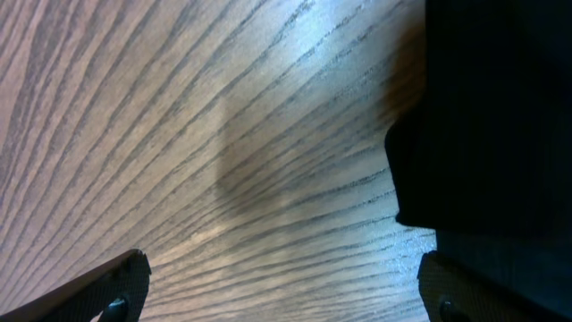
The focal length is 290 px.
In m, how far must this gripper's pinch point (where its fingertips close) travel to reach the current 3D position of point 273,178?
0.04

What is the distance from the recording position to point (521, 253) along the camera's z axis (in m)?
0.10

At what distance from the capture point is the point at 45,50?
132 millimetres

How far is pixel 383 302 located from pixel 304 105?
0.10 metres

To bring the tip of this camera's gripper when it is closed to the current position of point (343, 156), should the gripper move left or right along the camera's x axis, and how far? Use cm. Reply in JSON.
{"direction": "right", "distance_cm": 2.3}

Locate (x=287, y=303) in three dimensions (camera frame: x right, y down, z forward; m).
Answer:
(0.002, 0.076, 0.152)

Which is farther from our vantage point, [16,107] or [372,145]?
[16,107]

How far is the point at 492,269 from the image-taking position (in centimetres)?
10.2

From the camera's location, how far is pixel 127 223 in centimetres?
16.5

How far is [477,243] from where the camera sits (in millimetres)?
101

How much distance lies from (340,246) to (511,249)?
2.39 inches

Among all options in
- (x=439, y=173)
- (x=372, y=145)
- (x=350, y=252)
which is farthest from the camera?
(x=350, y=252)

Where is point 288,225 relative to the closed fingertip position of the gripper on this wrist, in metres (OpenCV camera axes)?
(0.002, -0.005, 0.036)

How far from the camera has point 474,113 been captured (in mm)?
81

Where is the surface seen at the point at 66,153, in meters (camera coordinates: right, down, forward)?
(-0.118, -0.004, 0.156)

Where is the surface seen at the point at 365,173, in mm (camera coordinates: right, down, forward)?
(31, 5, 109)

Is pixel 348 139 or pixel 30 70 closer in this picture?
pixel 348 139

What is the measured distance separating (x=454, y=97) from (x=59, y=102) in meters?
0.17

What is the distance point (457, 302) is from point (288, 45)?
9.2 centimetres

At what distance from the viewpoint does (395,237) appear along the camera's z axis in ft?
0.38

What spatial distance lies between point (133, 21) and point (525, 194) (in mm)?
146

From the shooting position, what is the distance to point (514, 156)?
0.08 metres

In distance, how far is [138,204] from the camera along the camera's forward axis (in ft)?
0.51

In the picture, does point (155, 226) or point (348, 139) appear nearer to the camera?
point (348, 139)

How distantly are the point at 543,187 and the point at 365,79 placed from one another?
6.0 cm

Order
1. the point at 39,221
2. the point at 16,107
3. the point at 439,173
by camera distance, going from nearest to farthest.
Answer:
the point at 439,173
the point at 16,107
the point at 39,221

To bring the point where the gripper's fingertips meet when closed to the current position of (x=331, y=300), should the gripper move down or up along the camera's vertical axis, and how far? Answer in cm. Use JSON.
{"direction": "down", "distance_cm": 3.4}
